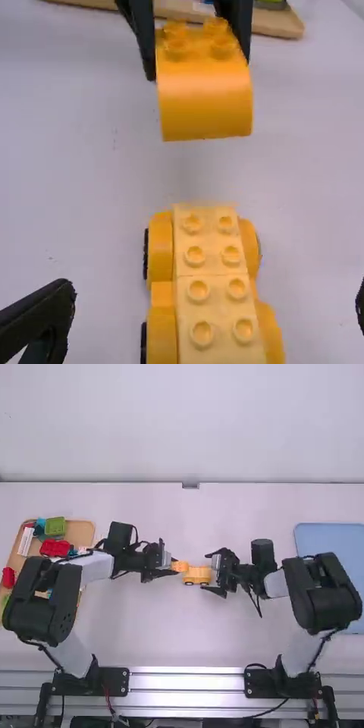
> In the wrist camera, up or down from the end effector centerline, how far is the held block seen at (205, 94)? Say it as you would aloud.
fifty-seven millimetres up
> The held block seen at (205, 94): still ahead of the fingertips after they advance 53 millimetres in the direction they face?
no
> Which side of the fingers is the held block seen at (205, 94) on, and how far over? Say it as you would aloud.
four millimetres left
